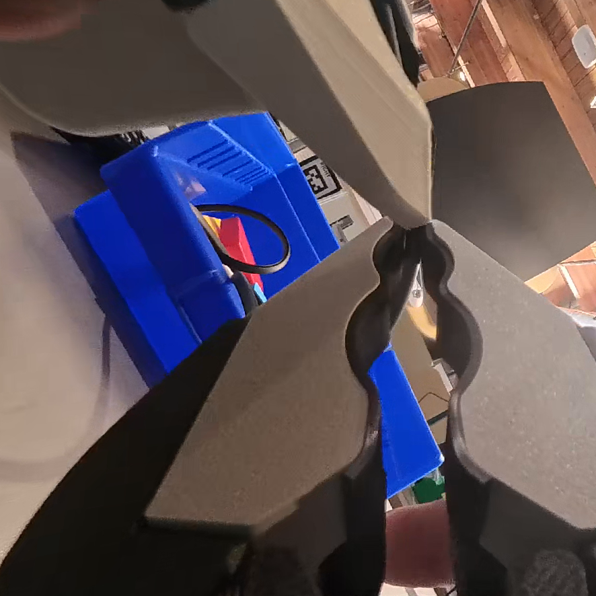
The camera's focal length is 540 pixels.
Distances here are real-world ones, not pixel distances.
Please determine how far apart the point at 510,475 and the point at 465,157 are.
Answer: 72.5 cm
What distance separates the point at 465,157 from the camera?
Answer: 72.3 cm
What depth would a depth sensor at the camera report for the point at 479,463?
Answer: 6.9 cm
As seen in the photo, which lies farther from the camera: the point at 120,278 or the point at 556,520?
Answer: the point at 120,278
